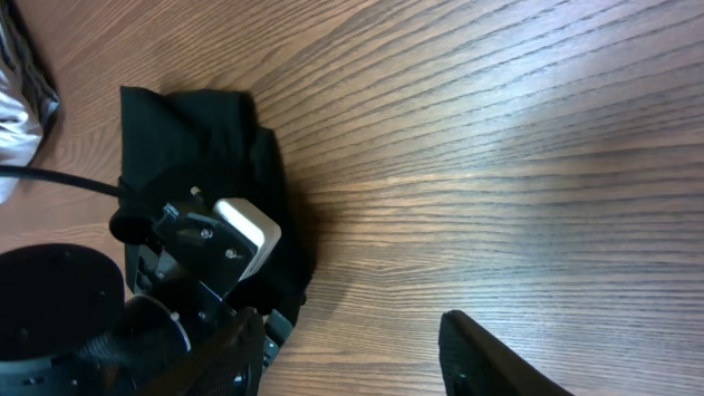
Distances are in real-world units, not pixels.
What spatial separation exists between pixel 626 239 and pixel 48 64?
658mm

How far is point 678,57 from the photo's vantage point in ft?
0.57

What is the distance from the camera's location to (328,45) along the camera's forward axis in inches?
10.47

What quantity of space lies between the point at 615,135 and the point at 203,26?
0.33 metres

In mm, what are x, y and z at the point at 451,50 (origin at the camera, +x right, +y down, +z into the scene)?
(62, -92, 225)

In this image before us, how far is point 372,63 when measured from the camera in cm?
25.4

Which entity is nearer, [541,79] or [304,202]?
[541,79]

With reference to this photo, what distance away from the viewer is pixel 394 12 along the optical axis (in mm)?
235

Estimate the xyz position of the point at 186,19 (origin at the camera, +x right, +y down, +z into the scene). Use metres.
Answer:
(-0.152, -0.164, 0.329)

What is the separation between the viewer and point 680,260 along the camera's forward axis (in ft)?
0.65

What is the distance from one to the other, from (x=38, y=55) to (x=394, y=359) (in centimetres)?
59.6

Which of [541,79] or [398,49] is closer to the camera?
[541,79]

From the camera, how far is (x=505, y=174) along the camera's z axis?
232 mm

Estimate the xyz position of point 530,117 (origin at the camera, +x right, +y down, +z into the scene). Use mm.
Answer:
(106, -48, 215)

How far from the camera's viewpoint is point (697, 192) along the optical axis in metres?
0.19

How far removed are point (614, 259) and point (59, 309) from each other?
286mm

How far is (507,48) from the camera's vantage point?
21.0cm

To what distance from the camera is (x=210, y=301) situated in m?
0.24

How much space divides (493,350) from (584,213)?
18.7 centimetres

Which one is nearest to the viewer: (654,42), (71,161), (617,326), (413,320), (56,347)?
(56,347)

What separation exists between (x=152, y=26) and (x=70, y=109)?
0.23 m

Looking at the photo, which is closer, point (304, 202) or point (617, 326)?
point (617, 326)

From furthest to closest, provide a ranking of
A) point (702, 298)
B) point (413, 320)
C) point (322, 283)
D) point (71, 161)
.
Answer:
point (71, 161) > point (322, 283) > point (413, 320) > point (702, 298)
